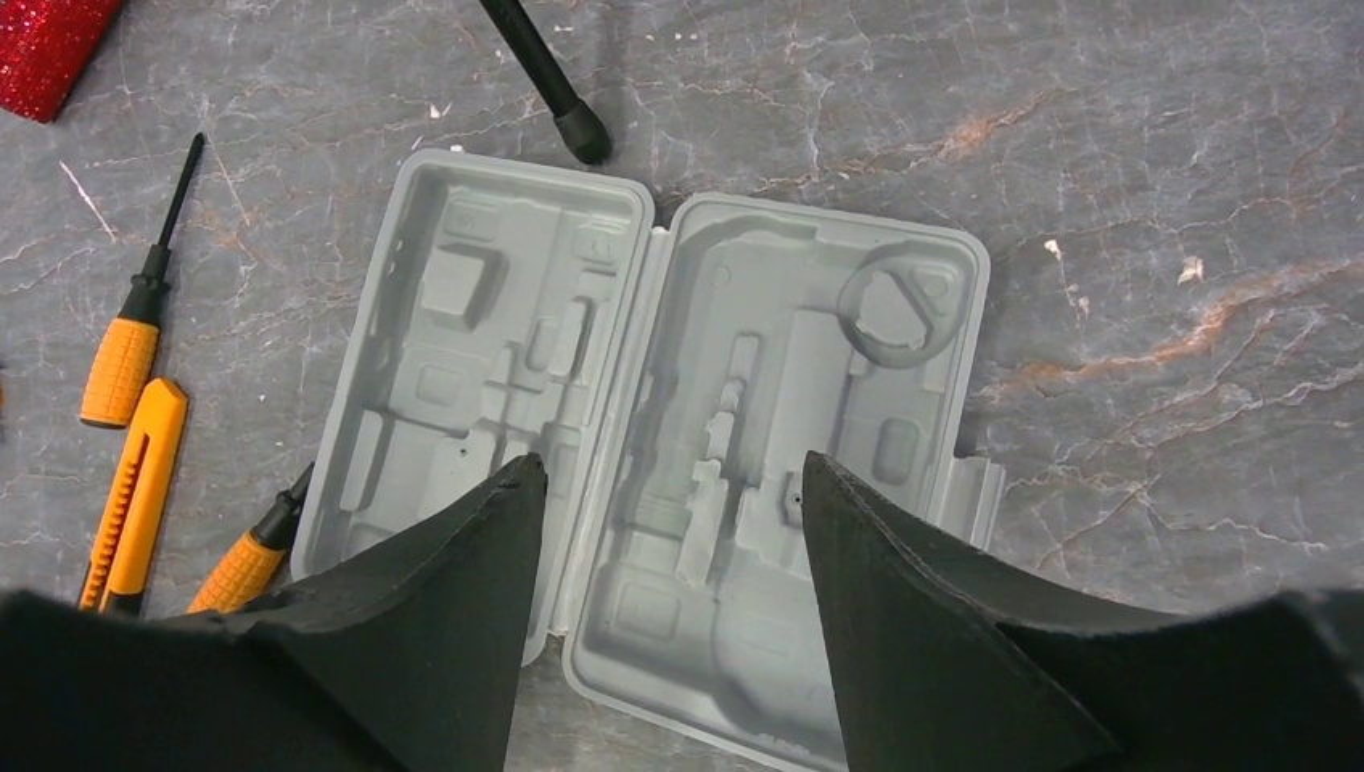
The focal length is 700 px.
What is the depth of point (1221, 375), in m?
0.247
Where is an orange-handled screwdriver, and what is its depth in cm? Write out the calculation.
Location: (126, 354)
Opposite edges: (102, 426), (199, 133)
Size in the image = sqrt((199 - 102)^2 + (426 - 133)^2) = 309 px
True size: about 16.1 cm
Distance = focal length * true size / size in the image = 700 * 16.1 / 309 = 36.5 cm
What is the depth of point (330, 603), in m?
0.072
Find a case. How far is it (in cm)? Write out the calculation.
Location: (698, 349)
Opposite edges: (346, 355), (990, 532)
Size in the image = sqrt((990 - 346)^2 + (532 - 355)^2) = 668 px
True size: about 26.3 cm
Distance = focal length * true size / size in the image = 700 * 26.3 / 668 = 27.6 cm
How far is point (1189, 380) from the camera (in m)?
0.249
